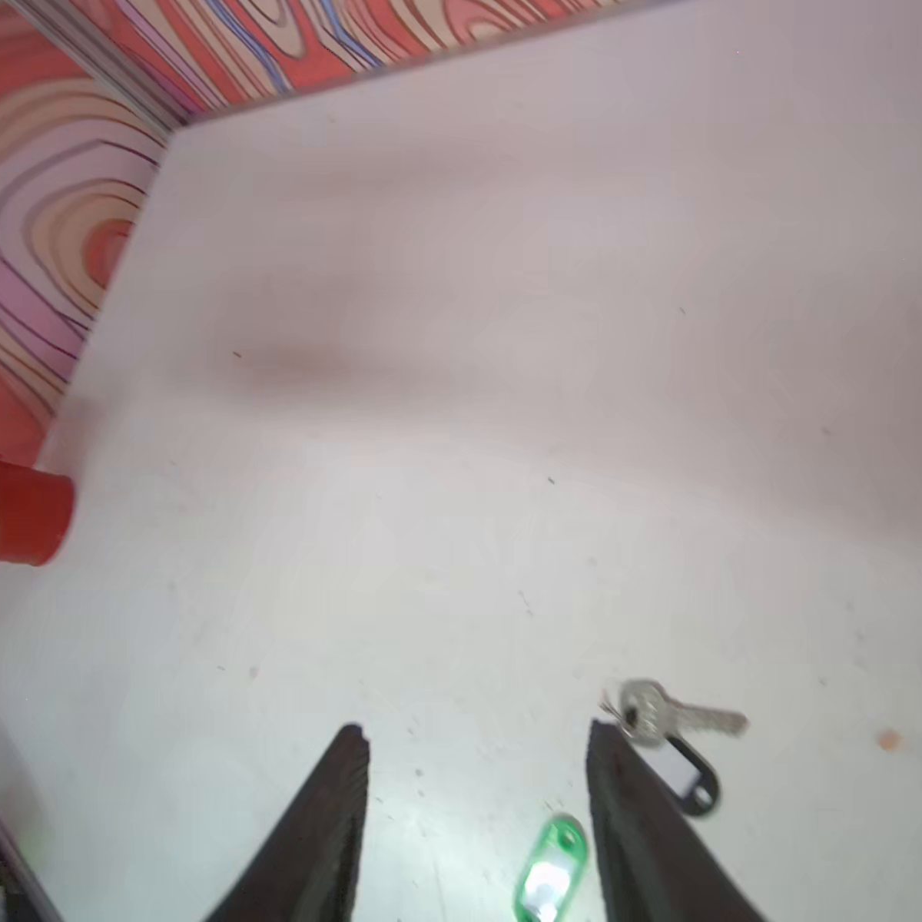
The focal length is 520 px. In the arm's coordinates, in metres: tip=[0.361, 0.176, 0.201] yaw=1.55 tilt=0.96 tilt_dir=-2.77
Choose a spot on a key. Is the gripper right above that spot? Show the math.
Key: at (649, 715)
Where the gripper would land: (647, 712)
Gap right in the picture ~ 0.001 m
Gap up in the picture ~ -0.001 m
Picture right, in the arm's axes = (cos(yaw), sin(yaw)) = (cos(1.55), sin(1.55)) = (0.021, 1.000)
Picture up, in the arm's axes = (-sin(yaw), cos(yaw)) = (-1.000, 0.021)
Move = gap right * picture right + gap up * picture up = 0.001 * (0.021, 1.000) + (-0.001) * (-1.000, 0.021) = (0.001, 0.001) m
Target = tip + move = (0.361, 0.176) + (0.001, 0.001) = (0.362, 0.177) m
Length of the move = sqrt(0.001**2 + 0.001**2) = 0.001 m
Lined up (within 0.02 m)? 0.001 < 0.02, so yes
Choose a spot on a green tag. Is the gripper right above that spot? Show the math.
Green tag: at (557, 859)
Where the gripper would land: (647, 712)
Gap right in the picture ~ -0.050 m
Gap up in the picture ~ -0.059 m
Picture right, in the arm's axes = (cos(yaw), sin(yaw)) = (cos(1.55), sin(1.55)) = (0.021, 1.000)
Picture up, in the arm's axes = (-sin(yaw), cos(yaw)) = (-1.000, 0.021)
Move = gap right * picture right + gap up * picture up = -0.050 * (0.021, 1.000) + (-0.059) * (-1.000, 0.021) = (0.058, -0.051) m
Target = tip + move = (0.361, 0.176) + (0.058, -0.051) = (0.419, 0.125) m
Length of the move = sqrt(0.058**2 + (-0.051)**2) = 0.077 m
Lined up (within 0.02 m)? 0.077 >= 0.02, so no
